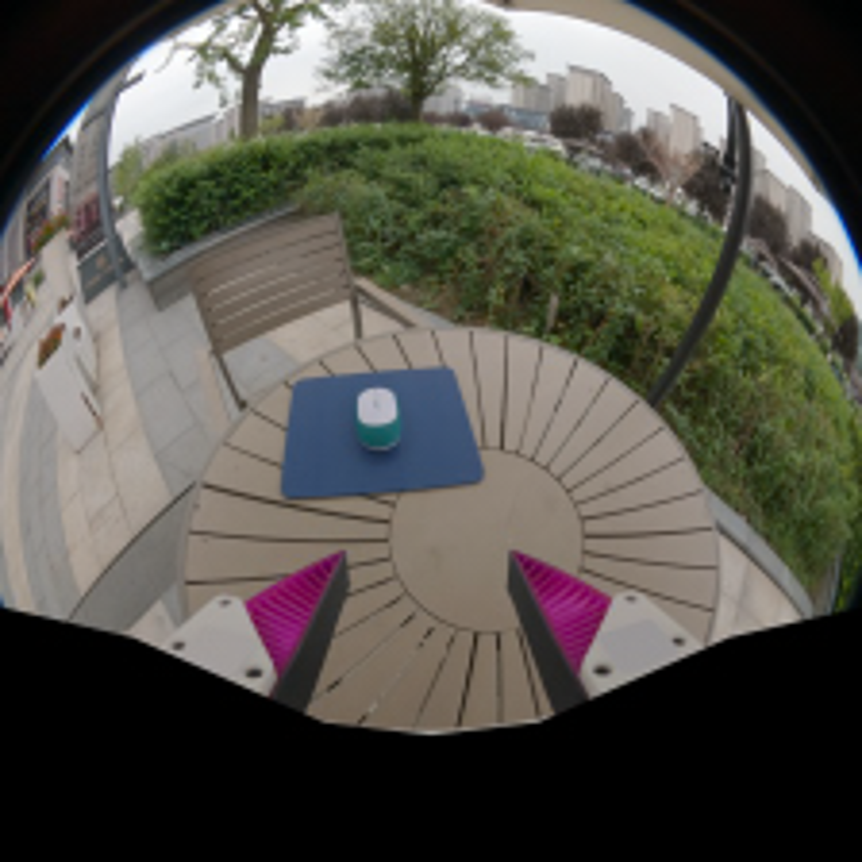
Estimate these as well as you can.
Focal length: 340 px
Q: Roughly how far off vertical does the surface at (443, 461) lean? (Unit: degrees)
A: 88
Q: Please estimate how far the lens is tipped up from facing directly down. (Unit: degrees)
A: 38
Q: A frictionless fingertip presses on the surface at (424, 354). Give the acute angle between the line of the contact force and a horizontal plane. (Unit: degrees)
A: 90
